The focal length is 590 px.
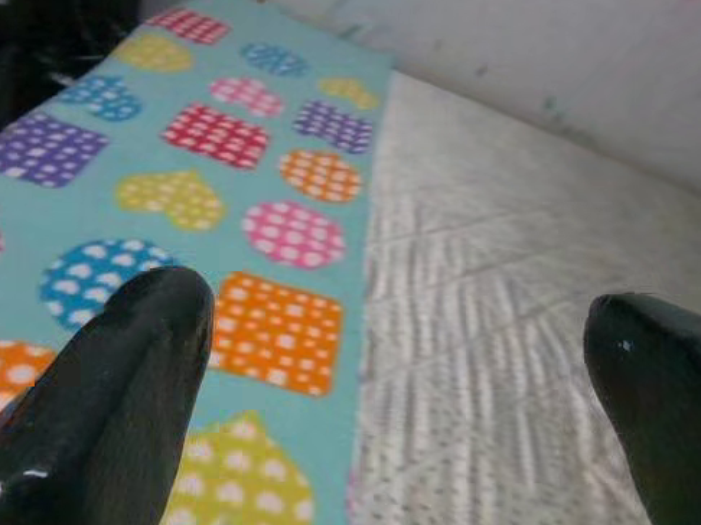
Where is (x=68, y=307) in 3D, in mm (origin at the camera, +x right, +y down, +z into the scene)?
(-256, 41, 540)

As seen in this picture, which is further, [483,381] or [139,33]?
[139,33]

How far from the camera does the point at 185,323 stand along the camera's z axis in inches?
3.41

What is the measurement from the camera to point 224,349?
56.3cm

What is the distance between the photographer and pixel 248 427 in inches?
19.97

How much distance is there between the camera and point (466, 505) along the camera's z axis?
52.3 centimetres

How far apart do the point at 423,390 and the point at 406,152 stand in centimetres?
53.5

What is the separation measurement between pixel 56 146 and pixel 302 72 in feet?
1.763

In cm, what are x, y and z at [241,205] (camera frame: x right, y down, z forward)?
(-13.6, -7.2, 74.5)

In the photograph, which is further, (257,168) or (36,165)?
(257,168)

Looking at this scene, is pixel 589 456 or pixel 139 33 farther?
pixel 139 33

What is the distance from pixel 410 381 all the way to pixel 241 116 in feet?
1.697

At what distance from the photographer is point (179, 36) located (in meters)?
1.042

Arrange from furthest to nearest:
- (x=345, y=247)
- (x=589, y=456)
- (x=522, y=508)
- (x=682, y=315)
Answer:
(x=345, y=247) > (x=589, y=456) > (x=522, y=508) > (x=682, y=315)

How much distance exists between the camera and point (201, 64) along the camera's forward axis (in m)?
0.996

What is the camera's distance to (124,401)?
6.6cm

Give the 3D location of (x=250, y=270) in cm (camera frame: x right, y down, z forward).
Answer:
(-11.1, 0.9, 65.9)

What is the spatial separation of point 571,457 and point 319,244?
379mm

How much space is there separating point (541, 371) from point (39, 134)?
0.669m

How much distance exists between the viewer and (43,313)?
1.725 feet

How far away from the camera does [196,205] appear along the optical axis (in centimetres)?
71.4

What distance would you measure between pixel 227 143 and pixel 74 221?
10.87 inches

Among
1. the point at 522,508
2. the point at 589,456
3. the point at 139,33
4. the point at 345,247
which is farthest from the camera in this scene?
the point at 139,33
